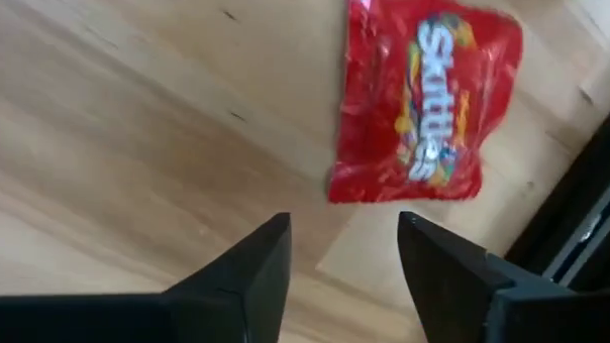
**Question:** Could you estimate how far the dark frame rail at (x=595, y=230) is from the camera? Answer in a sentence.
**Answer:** Looking through the camera, the dark frame rail at (x=595, y=230) is about 14.8 centimetres away.

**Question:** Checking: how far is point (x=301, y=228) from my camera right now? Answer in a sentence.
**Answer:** Relative to the camera, point (x=301, y=228) sits at a depth of 13.4 centimetres.

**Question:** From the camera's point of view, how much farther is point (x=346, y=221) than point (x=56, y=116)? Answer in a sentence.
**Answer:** From the viewpoint, point (x=346, y=221) is farther than point (x=56, y=116) by approximately 3.2 centimetres.

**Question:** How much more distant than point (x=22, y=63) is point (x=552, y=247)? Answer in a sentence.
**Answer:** The distance from the camera to point (x=552, y=247) exceeds that to point (x=22, y=63) by 5.3 centimetres.

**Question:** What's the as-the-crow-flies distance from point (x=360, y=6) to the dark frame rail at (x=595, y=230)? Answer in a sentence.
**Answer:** The distance of point (x=360, y=6) from the dark frame rail at (x=595, y=230) is about 15.0 centimetres.

